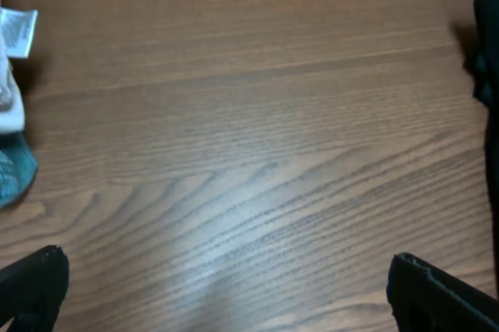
Q: Measure the width of the small white tag from the image.
A: 0.020 metres
Q: What distance is the small white tag from the camera at?
A. 0.454 metres B. 0.232 metres
A: B
